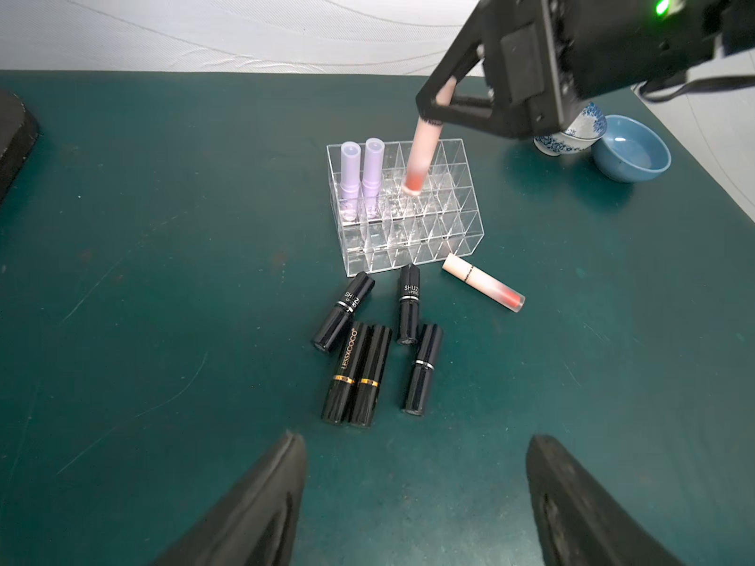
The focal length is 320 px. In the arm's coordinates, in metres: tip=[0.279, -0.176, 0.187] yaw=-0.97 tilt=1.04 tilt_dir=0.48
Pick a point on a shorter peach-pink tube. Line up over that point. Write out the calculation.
Shorter peach-pink tube: pixel (457, 266)
Where the gripper would land: (370, 474)
Error right in the image ≈ 0.077 m
Error up in the image ≈ 0.178 m
Image right, in the arm's axes = (cos(yaw), sin(yaw)) = (cos(-0.97), sin(-0.97)) = (0.565, -0.825)
Image up, in the arm's axes = (-sin(yaw), cos(yaw)) = (0.825, 0.565)
Move = error right × image right + error up × image up = 0.077 × (0.565, -0.825) + 0.178 × (0.825, 0.565) = (0.190, 0.037) m
New position = tip + move = (0.279, -0.176) + (0.190, 0.037) = (0.469, -0.139) m
Length of the move = √(0.190² + 0.037²) = 0.194 m
Lined up to begin with (within 0.02 m)? 0.194 ≥ 0.02, so no
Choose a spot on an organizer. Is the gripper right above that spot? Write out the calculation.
Organizer: pixel (404, 242)
Where the gripper would land: (370, 474)
Error right in the image ≈ 0.019 m
Error up in the image ≈ 0.198 m
Image right, in the arm's axes = (cos(yaw), sin(yaw)) = (cos(-0.97), sin(-0.97)) = (0.565, -0.825)
Image up, in the arm's axes = (-sin(yaw), cos(yaw)) = (0.825, 0.565)
Move = error right × image right + error up × image up = 0.019 × (0.565, -0.825) + 0.198 × (0.825, 0.565) = (0.174, 0.096) m
New position = tip + move = (0.279, -0.176) + (0.174, 0.096) = (0.453, -0.080) m
Length of the move = √(0.174² + 0.096²) = 0.199 m
Lined up (within 0.02 m)? 0.199 ≥ 0.02, so no
